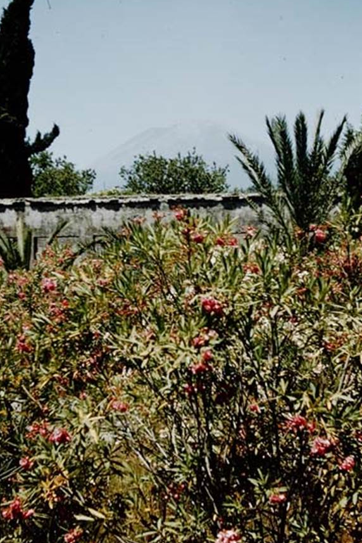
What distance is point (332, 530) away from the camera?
3.35m

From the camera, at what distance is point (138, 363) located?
9.95 feet

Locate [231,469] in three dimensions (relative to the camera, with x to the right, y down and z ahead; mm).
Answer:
(270, 1065, 3182)

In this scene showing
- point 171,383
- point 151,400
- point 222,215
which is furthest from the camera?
point 222,215

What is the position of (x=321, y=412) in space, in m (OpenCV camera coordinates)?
(0.63, 0.64, 2.69)

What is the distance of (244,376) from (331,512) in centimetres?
86

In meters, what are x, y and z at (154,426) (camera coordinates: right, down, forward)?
(-0.17, 0.97, 3.70)

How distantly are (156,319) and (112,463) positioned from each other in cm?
101

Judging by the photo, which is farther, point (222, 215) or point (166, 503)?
point (222, 215)

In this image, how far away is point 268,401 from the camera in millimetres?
3051

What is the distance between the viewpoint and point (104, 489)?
11.5ft

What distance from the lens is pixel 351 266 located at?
3817 mm

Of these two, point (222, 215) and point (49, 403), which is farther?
point (222, 215)

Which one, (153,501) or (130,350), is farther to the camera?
(153,501)

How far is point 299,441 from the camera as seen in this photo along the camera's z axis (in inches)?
121

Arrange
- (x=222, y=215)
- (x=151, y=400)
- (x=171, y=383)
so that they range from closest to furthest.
(x=171, y=383) → (x=151, y=400) → (x=222, y=215)

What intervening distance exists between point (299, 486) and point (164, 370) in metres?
1.01

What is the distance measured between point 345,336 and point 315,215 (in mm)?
9331

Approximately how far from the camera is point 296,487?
3168 mm

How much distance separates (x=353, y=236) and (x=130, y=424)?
6.85 ft

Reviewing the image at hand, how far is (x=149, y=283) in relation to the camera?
10.8 feet

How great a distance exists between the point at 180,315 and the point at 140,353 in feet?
1.23

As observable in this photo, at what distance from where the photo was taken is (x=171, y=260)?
318cm
